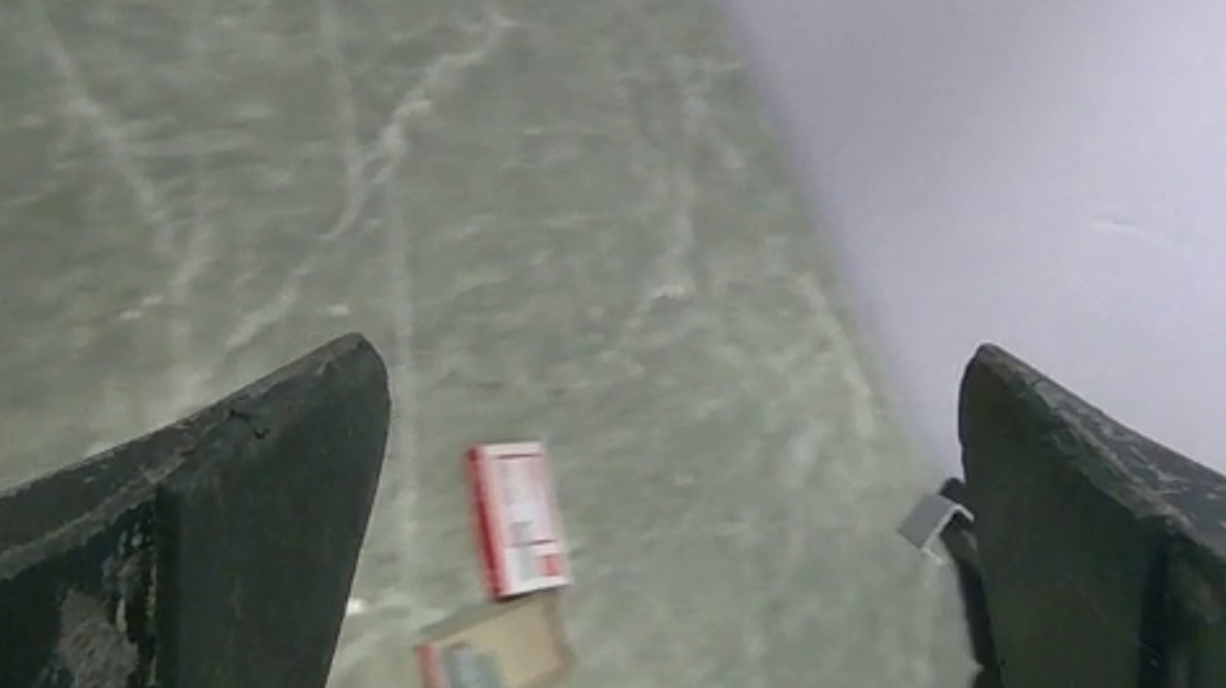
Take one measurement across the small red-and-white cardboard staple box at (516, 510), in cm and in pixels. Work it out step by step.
Physical span ≈ 6.8 cm
Opposite edges: (504, 442), (531, 590)
Span in pixels = √((531 - 504)² + (590 - 442)²) = 150 px
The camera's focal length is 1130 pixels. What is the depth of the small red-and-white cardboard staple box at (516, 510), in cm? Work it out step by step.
Depth = focal length · physical span / span in pixels = 1130 · 6.8 / 150 = 51.2 cm
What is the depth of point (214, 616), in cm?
9.7
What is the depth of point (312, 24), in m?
0.571
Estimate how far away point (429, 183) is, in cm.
58.4
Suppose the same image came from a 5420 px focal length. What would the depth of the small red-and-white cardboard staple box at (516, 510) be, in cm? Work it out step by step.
Depth = focal length · physical span / span in pixels = 5420 · 6.8 / 150 = 245.7 cm
